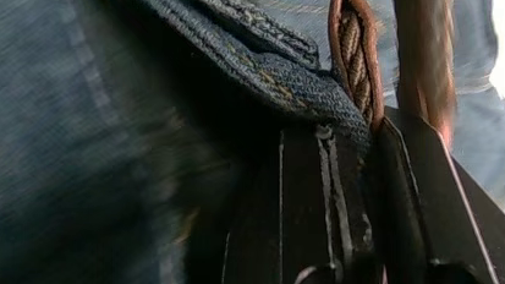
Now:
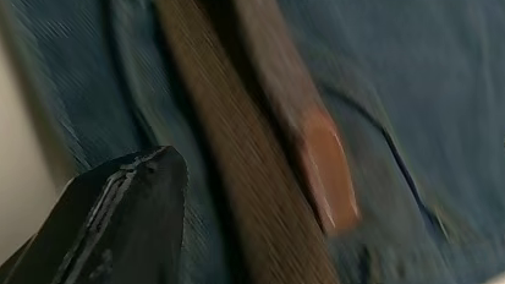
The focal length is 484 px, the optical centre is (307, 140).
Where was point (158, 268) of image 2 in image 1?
on the gripper
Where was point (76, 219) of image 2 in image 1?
on the gripper
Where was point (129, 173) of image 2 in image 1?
on the gripper
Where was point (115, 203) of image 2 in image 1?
on the gripper
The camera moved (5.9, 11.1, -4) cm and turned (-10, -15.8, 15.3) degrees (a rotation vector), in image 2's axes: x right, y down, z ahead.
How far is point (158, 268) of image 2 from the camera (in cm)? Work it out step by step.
Same point in image 1: it moves with the camera, so can't triangulate
Estimated depth ≈ 7.6 cm
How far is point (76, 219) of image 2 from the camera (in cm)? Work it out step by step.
Same point in image 1: it moves with the camera, so can't triangulate
Estimated depth ≈ 6.5 cm
